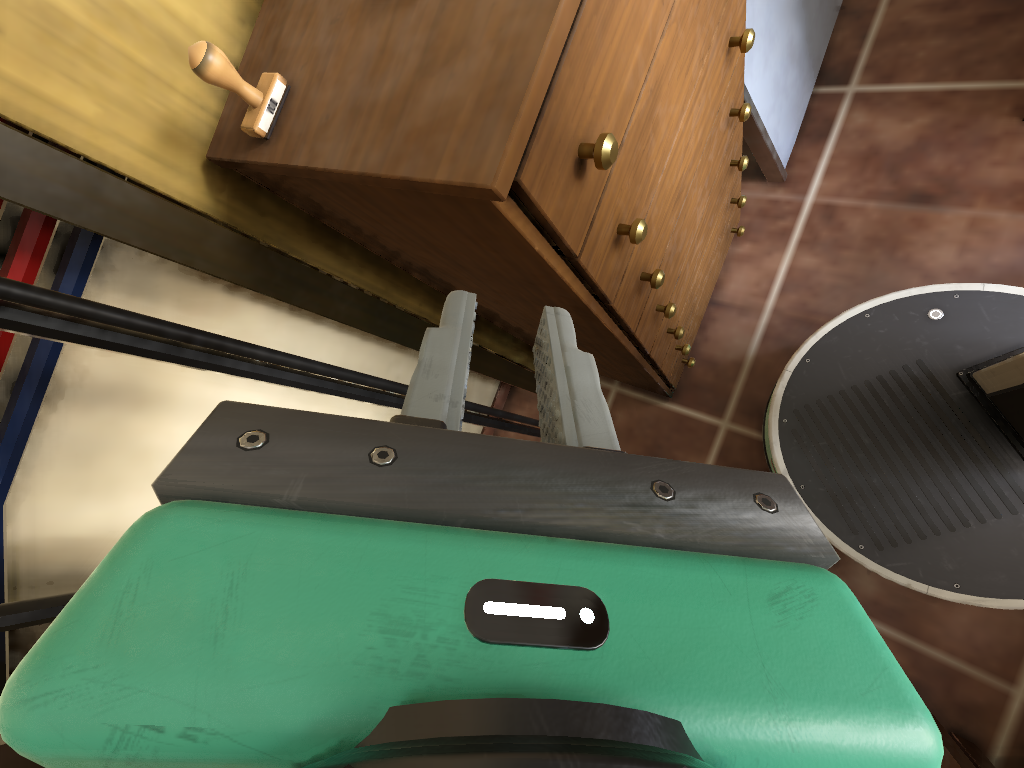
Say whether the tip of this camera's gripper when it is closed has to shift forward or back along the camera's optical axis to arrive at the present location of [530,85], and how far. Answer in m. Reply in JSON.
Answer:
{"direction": "forward", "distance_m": 0.122}

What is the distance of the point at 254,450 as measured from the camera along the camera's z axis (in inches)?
2.65

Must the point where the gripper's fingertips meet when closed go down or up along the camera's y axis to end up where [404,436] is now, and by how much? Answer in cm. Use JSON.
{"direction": "down", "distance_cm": 3.3}

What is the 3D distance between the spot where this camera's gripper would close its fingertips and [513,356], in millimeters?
1106

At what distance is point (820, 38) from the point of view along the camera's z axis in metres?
1.15

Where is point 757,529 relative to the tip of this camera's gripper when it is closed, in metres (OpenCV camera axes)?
(0.046, 0.050, -0.088)

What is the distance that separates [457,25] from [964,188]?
134.3 centimetres

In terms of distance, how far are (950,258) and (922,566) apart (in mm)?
748

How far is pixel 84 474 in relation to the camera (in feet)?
1.95

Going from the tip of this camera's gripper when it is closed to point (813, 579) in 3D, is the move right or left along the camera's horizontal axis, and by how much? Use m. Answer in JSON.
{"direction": "right", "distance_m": 0.051}

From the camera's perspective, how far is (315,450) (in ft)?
0.23

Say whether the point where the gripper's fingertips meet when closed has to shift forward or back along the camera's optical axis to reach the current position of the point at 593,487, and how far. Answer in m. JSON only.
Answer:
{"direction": "back", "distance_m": 0.088}

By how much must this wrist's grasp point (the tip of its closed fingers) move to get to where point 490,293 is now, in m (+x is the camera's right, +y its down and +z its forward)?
(-0.033, -0.123, 0.521)

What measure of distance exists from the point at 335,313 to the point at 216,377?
236 mm

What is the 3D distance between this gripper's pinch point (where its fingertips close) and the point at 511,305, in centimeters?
56.8

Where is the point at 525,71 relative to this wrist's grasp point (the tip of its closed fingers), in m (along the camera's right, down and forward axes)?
(0.011, -0.189, 0.125)

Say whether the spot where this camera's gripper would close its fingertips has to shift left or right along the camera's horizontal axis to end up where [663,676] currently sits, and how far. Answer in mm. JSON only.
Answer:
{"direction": "right", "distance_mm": 21}

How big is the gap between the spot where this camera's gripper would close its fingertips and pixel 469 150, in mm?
199

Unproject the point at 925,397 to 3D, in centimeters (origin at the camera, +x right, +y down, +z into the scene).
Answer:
(76.6, 2.5, 78.3)

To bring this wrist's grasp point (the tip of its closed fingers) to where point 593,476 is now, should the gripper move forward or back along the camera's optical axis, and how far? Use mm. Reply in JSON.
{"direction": "back", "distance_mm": 86}
